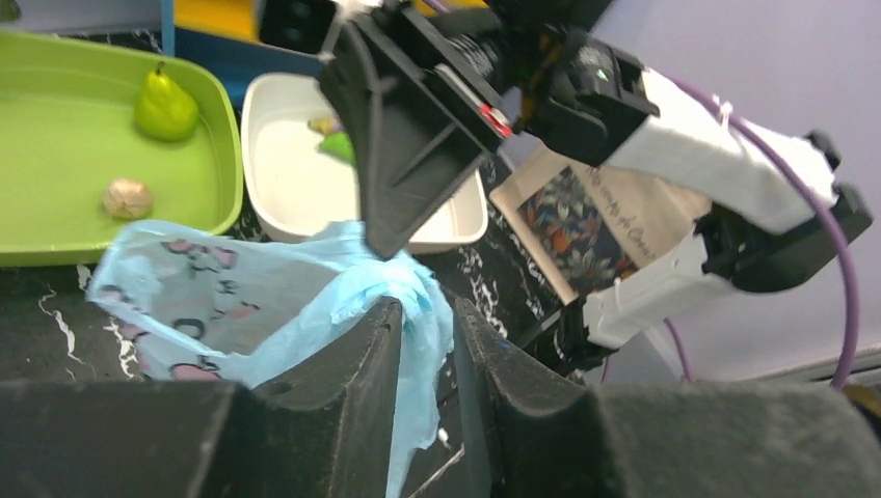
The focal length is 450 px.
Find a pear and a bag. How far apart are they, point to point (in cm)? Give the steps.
Pear: at (166, 108), depth ≈ 56.1 cm
Bag: at (597, 218), depth ≈ 71.5 cm
Offset across the image ≈ 61.2 cm
Depth offset = 71.5 − 56.1 = 15.4 cm
Distance = √(offset across the image² + depth offset²) = √(61.2² + 15.4²) = 63.1 cm
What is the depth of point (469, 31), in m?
0.26
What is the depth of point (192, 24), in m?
0.55
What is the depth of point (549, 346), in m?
0.67
